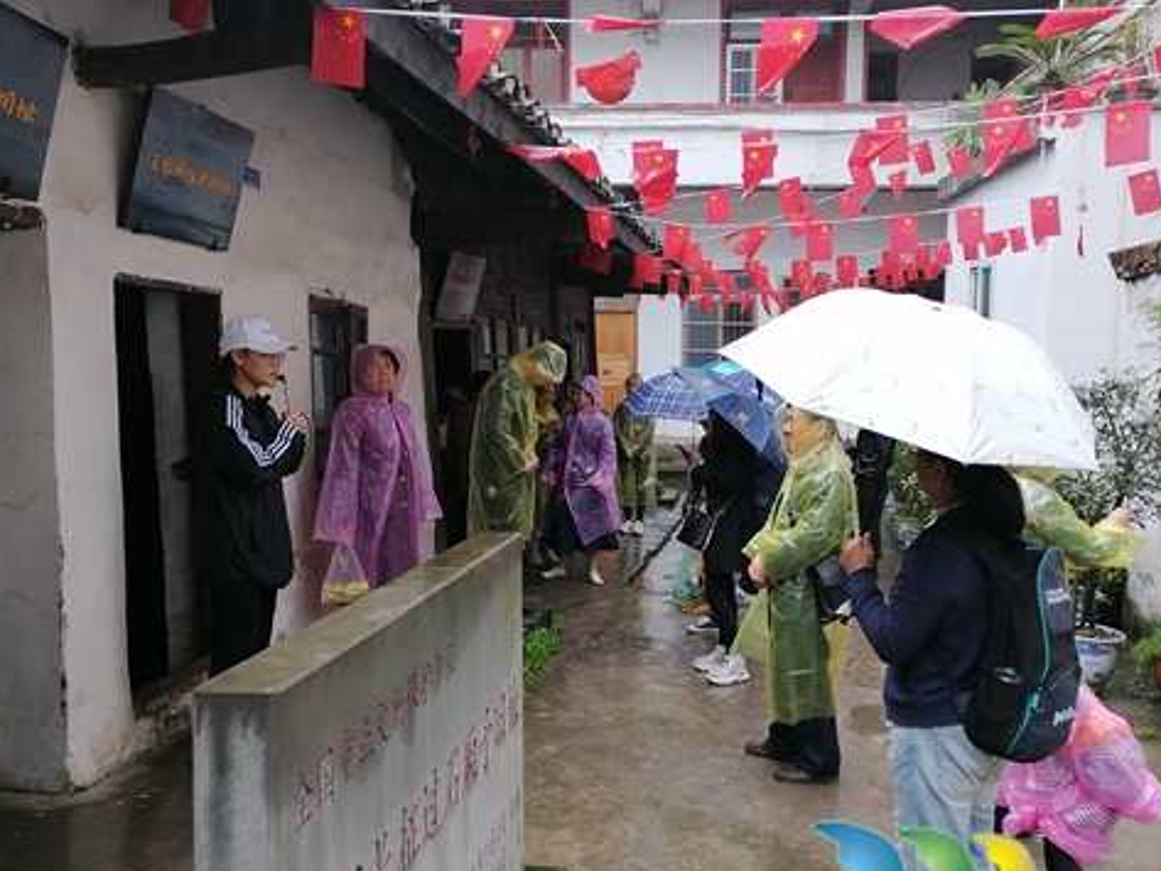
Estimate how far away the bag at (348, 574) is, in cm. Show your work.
Edge pixels: (343, 542), (343, 605)
Real span ≈ 29.3 cm
Span in the image = 605 − 542 = 63 px
Focal length ≈ 1230 px
Distance = focal length × real span / span in the image = 1230 × 29.3 / 63 = 572.0 cm
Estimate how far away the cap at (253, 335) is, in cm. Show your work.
Edge pixels: (219, 345), (295, 346)
Real span ≈ 26.1 cm
Span in the image = √((295 − 219)² + (346 − 345)²) = 76 px
Distance = focal length × real span / span in the image = 1230 × 26.1 / 76 = 422.4 cm
